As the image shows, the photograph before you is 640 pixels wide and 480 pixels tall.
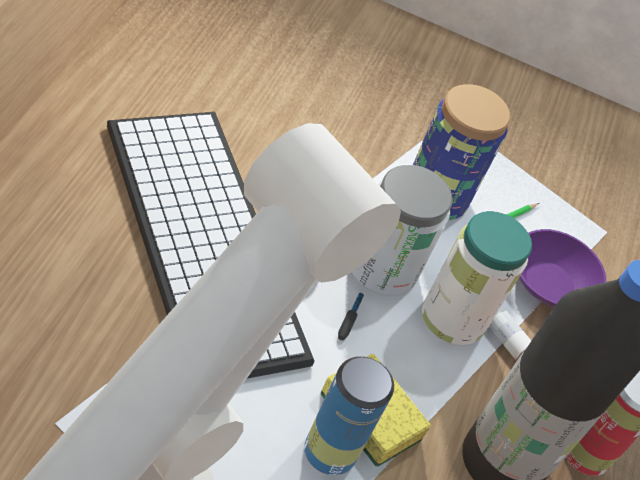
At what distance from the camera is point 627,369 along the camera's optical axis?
873 millimetres

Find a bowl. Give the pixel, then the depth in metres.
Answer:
(559, 266), 1.255 metres

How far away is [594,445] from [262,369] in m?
0.34

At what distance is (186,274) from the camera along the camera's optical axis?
1.10 metres

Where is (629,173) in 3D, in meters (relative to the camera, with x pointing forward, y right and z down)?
(1.400, 0.407, -0.087)

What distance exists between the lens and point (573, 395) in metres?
0.90

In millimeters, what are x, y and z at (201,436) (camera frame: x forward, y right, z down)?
(799, -89, 148)

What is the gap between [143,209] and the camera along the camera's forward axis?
3.768 ft

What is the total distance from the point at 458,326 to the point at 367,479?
0.647 ft

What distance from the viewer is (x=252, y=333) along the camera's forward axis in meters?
0.70

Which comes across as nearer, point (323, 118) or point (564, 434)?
point (564, 434)

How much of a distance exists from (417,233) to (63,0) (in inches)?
18.63

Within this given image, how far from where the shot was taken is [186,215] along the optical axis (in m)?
1.15

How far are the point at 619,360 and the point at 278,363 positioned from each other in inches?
13.70

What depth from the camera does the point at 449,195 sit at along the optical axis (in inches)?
43.40

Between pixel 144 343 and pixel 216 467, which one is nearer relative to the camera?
pixel 144 343

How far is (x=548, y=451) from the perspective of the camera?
971 millimetres
